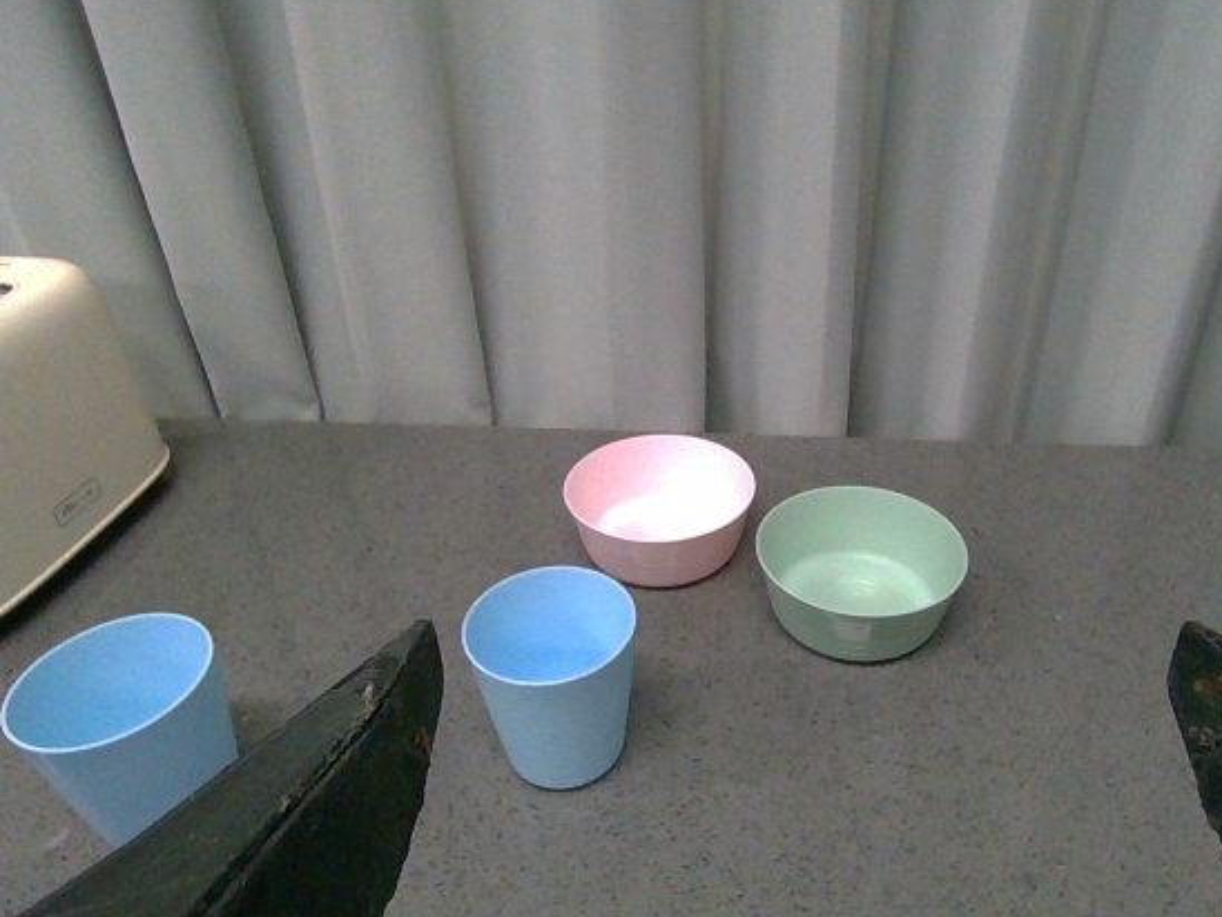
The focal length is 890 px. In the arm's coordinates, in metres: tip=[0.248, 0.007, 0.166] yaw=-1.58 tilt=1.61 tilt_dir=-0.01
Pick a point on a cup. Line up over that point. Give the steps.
Cup: pixel (117, 712)
Spot straight below the gripper: below the image
Offset right in the image ≈ -0.279 m
Offset up in the image ≈ 0.209 m
Image right, in the arm's axes = (cos(yaw), sin(yaw)) = (cos(-1.58), sin(-1.58)) = (-0.009, -1.000)
Image up, in the arm's axes = (-sin(yaw), cos(yaw)) = (1.000, -0.009)
Move = offset right · image right + offset up · image up = -0.279 · (-0.009, -1.000) + 0.209 · (1.000, -0.009) = (0.212, 0.277) m
Target = tip + move = (0.248, 0.007) + (0.212, 0.277) = (0.460, 0.284) m
Distance to move = √(0.212² + 0.277²) = 0.349 m
Lined up before moving (within 0.02 m)? 0.349 ≥ 0.02, so no
